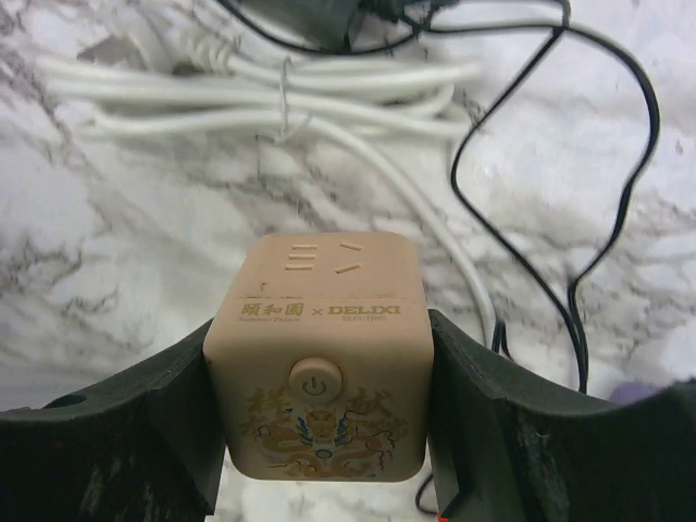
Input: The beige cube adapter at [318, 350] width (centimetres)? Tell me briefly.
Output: About 5.4 cm.
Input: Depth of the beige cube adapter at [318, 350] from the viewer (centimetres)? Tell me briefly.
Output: Maybe 10.1 cm.
